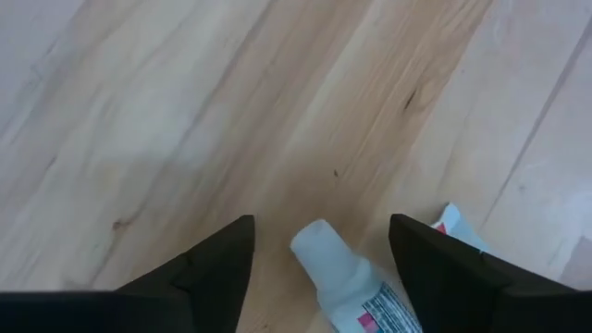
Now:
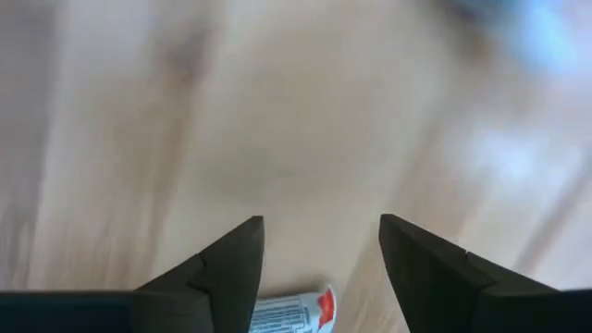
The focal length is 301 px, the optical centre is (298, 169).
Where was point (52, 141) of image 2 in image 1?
out of view
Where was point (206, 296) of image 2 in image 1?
on the gripper
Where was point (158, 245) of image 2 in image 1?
out of view
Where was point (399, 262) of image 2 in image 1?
on the gripper
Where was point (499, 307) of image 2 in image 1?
on the gripper
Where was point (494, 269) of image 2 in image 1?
on the gripper
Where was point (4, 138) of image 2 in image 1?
out of view
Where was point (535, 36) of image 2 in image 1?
out of view
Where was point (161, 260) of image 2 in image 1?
out of view
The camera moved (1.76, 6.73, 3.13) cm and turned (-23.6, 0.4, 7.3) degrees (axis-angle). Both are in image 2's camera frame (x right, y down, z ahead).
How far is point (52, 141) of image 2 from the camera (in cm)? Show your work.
Match in image 1: out of view, so can't triangulate
Depth by eye ≈ 9.7 cm
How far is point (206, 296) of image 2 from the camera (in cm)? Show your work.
Match in image 1: it moves with the camera, so can't triangulate
Depth by eye ≈ 5.4 cm
